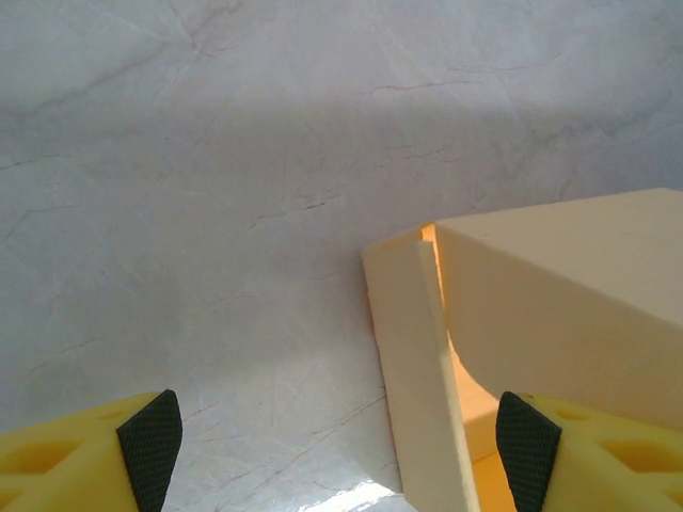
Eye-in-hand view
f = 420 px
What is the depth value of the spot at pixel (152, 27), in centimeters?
Depth: 14 cm.
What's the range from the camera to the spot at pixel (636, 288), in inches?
It's about 3 in away.
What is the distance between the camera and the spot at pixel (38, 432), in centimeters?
7 cm from the camera.
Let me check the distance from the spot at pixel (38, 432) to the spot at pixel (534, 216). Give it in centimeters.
The distance is about 14 cm.
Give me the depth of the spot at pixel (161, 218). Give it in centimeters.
I'd say 14 cm.
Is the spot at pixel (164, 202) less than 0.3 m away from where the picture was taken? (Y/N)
Y
